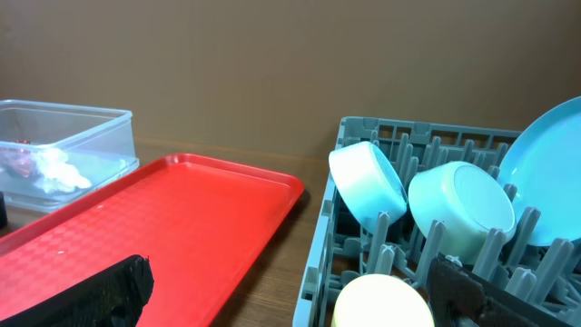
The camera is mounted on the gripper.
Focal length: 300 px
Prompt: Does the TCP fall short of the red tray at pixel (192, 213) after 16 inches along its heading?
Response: No

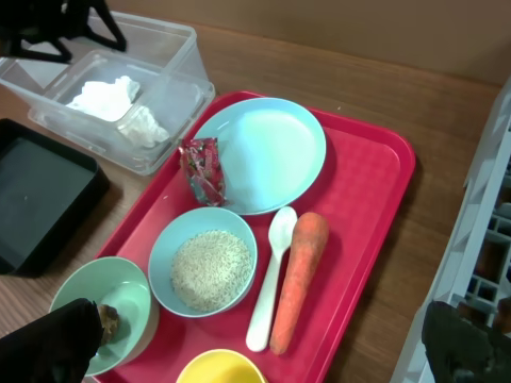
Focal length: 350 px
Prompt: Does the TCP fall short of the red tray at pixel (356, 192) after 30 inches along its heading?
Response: No

